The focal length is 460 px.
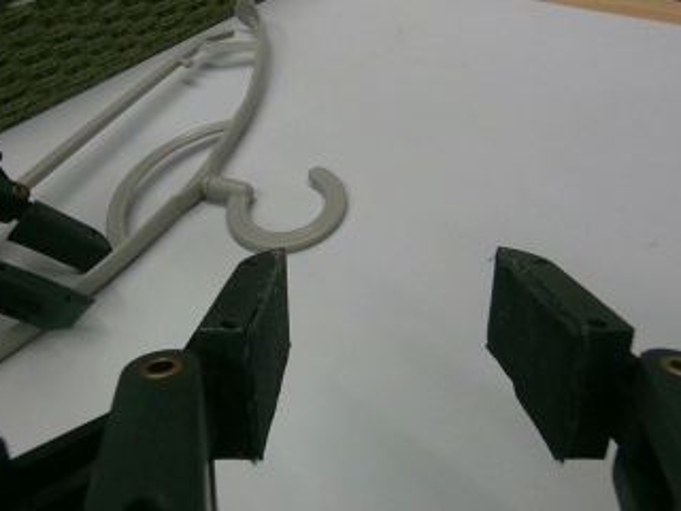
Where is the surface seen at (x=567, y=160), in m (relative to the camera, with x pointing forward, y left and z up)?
(0.249, -0.124, 0.052)

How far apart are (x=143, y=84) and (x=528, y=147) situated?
285 mm

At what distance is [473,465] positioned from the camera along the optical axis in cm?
15.4

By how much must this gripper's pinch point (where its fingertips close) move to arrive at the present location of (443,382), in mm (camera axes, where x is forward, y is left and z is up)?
(63, -28, -42)

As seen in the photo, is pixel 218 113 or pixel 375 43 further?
pixel 375 43

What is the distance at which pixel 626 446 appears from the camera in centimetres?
6.7

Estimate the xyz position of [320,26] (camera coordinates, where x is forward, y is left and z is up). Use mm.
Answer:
(405, 17, 201)

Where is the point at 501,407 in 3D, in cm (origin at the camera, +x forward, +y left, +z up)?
(16.6, -5.8, -5.5)

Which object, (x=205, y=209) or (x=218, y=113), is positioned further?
(x=218, y=113)

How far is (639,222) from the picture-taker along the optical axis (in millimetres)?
214

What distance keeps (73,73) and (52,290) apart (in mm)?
248

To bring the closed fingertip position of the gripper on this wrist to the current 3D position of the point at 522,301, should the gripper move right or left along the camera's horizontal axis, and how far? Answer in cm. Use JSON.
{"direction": "right", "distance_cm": 2.3}

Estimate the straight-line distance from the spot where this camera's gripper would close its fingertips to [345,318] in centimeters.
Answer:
9.2

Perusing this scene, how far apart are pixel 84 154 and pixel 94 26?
12.2 cm

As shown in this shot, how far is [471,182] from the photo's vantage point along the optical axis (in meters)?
0.248

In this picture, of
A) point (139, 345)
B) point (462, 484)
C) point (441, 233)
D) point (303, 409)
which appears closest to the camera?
point (462, 484)

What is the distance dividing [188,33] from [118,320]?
1.021 ft

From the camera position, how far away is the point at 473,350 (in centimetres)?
18.3

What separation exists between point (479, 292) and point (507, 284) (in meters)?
0.112

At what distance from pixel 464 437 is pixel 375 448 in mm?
32

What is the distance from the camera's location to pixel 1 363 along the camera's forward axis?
20.9 centimetres

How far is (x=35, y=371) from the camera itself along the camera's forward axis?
20.4 centimetres

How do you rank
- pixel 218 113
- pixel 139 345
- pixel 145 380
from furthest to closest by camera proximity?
pixel 218 113, pixel 139 345, pixel 145 380

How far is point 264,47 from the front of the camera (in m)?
0.380

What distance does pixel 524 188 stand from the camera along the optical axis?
23.9cm

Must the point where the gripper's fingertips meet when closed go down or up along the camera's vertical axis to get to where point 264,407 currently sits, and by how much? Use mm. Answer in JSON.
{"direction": "down", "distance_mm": 19}

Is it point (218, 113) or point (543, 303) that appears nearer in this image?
point (543, 303)
